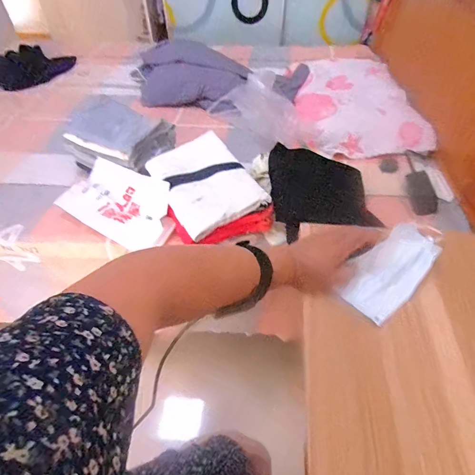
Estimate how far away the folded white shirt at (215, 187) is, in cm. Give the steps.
Edges: (185, 143), (230, 223)
Actual size ≈ 23.4 cm
Size in the image = √((230 − 185)² + (223 − 143)²) = 92 px
Focal length ≈ 340 px
Depth = focal length × actual size ÷ size in the image = 340 × 23.4 ÷ 92 = 86.5 cm
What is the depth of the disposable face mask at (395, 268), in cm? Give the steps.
Edges: (422, 226), (354, 308)
Actual size ≈ 14.8 cm
Size in the image = √((422 − 354)² + (308 − 226)²) = 107 px
Depth = focal length × actual size ÷ size in the image = 340 × 14.8 ÷ 107 = 47.0 cm
